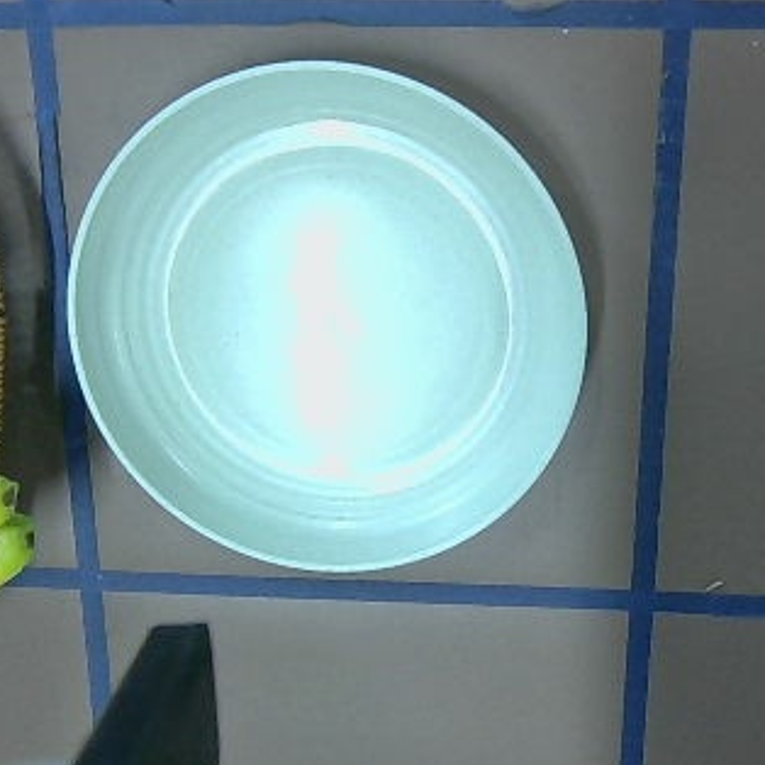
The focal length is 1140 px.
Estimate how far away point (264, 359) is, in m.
0.454
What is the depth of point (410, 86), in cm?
40.2
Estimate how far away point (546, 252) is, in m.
0.423
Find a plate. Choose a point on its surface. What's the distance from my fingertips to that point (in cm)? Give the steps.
Where the fingertips would meet: at (554, 643), depth ≈ 15.9 cm
Plate: at (332, 310), depth ≈ 44.7 cm
Forward = object depth − fingertip depth = 44.7 − 15.9 = 28.8 cm
Right of the fingertips ≈ -6.6 cm
Down from the fingertips ≈ -6.1 cm
Distance = √(forward² + right² + down²) = √(28.8² + (-6.6)² + (-6.1)²) = 30.2 cm
